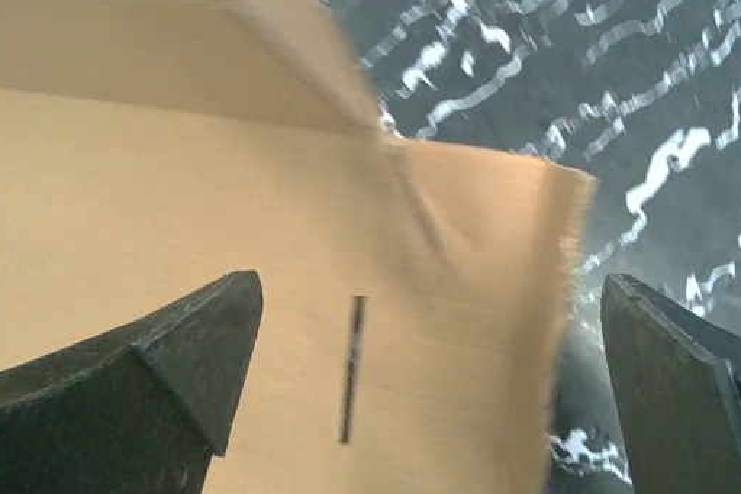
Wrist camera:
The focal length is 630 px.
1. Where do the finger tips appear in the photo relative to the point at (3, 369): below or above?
The finger tips appear above the point at (3, 369) in the photo.
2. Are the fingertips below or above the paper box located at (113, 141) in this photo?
In the photo, the fingertips are below the paper box located at (113, 141).
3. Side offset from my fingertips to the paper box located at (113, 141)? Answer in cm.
For the paper box: 16.9 cm left.
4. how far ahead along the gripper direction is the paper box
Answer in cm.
Roughly 15.6 cm.
